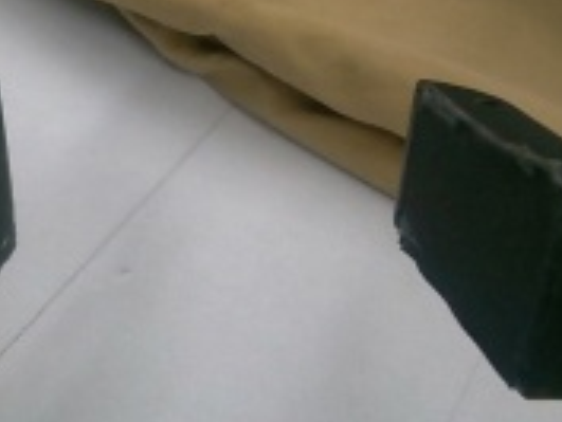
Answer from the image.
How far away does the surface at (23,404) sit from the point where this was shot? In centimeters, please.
14.4 centimeters.
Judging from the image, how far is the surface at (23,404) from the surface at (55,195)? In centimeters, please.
5.2 centimeters.
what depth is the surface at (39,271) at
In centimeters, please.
15.8 centimeters.
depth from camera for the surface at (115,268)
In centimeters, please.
16.5 centimeters.
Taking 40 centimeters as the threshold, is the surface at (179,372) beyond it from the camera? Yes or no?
No.
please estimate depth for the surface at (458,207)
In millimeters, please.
104 millimeters.
